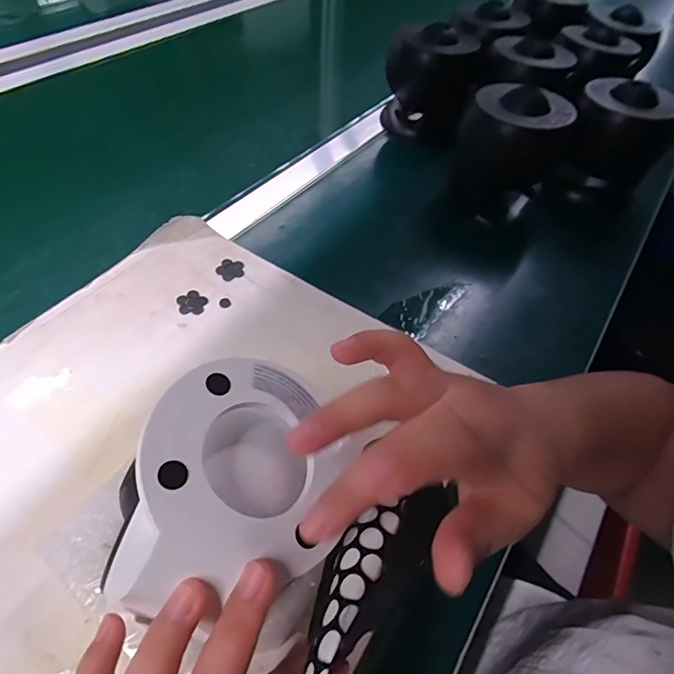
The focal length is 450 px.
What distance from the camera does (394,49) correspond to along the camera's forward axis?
0.582m

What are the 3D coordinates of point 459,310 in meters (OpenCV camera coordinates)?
(0.115, -0.025, 0.426)

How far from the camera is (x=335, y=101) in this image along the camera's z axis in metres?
1.390

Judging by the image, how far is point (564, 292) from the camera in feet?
1.594

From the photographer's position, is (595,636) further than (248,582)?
Yes

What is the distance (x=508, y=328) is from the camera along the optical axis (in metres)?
0.417

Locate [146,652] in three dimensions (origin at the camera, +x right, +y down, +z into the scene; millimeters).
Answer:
(-61, 100, 144)

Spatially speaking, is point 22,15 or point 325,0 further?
point 325,0

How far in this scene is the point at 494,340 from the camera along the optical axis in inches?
15.95

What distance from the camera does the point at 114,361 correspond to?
0.365 m

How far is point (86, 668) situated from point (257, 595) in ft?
0.233

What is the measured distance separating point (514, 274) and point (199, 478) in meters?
0.413

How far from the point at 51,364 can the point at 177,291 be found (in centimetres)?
11.6

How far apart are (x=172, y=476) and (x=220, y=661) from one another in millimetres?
62

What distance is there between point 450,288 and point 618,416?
0.208m

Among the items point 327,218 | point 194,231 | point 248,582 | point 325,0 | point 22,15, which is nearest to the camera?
point 248,582

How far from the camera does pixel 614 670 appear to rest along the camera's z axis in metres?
0.232

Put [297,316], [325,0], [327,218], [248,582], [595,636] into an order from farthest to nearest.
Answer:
[325,0] → [327,218] → [297,316] → [595,636] → [248,582]

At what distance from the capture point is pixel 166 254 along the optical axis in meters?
0.434

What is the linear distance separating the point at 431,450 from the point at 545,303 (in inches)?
14.72

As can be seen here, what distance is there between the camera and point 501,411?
6.87 inches

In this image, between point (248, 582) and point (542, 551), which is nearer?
point (248, 582)

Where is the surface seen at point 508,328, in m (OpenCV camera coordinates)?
(0.158, -0.008, 0.418)
